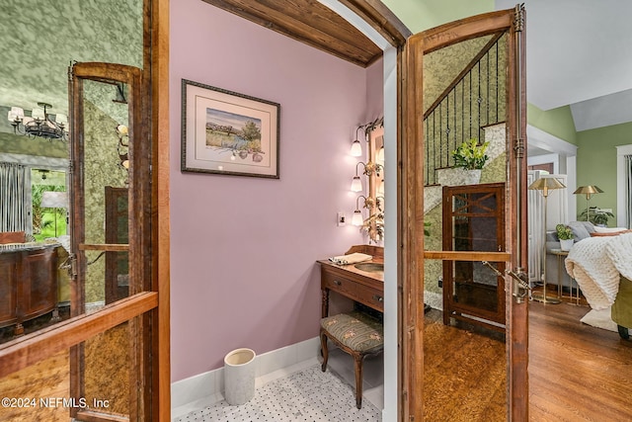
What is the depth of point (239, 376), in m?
1.751
